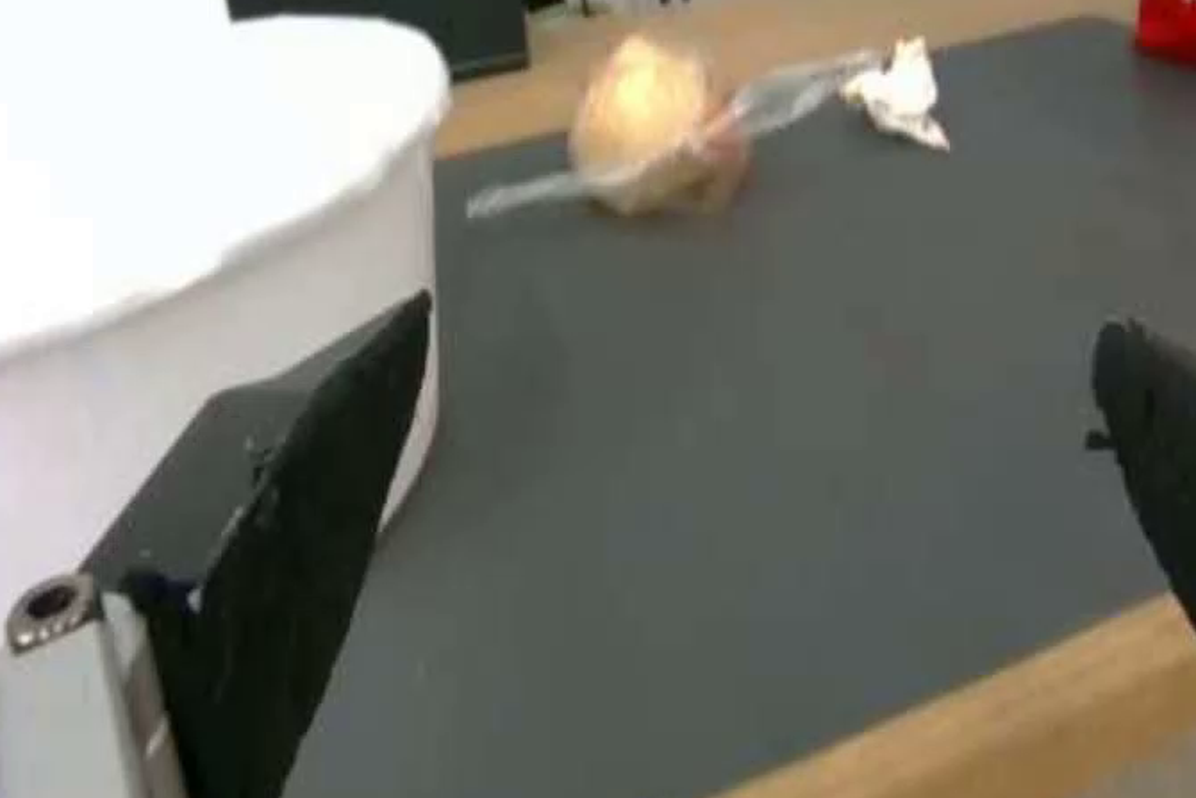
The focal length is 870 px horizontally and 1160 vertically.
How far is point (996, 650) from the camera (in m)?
0.218
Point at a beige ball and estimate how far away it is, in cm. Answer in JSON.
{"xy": [648, 108], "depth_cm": 41.8}
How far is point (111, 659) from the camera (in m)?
0.070
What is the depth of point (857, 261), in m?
0.380
